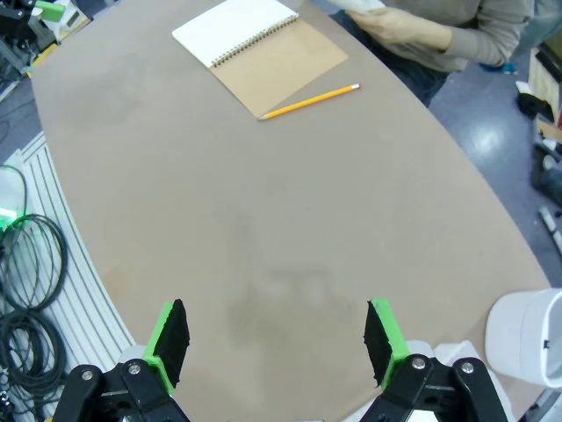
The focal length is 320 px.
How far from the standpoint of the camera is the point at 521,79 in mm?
1574

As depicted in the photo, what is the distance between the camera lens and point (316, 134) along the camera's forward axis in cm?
47.7

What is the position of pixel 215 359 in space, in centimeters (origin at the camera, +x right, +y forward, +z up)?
(-9.1, 40.6, -19.3)

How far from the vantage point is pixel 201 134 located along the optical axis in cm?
48.1

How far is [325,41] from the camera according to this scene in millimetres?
522

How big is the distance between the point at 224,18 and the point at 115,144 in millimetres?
324

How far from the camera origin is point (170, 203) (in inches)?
17.98

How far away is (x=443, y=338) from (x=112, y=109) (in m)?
0.666

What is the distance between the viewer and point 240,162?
469mm

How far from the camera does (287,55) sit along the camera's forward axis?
0.514 meters

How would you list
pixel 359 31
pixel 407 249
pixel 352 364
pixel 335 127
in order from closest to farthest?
pixel 352 364
pixel 407 249
pixel 335 127
pixel 359 31

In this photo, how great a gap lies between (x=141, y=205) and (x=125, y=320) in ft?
0.580

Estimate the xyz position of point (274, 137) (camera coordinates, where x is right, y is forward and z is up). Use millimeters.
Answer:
(-11, 477, 125)

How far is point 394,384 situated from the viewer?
0.084 meters

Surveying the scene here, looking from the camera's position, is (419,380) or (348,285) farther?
(348,285)

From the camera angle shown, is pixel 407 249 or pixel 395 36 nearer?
pixel 407 249

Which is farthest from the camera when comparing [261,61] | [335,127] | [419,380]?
[261,61]

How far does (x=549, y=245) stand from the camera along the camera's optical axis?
131.9 centimetres

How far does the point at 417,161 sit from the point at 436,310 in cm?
23.1

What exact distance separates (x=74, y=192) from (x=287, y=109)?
1.268 ft

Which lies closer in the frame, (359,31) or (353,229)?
(353,229)

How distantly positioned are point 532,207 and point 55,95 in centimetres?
205.5

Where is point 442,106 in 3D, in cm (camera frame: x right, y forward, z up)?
(86.5, 149.4, 60.6)
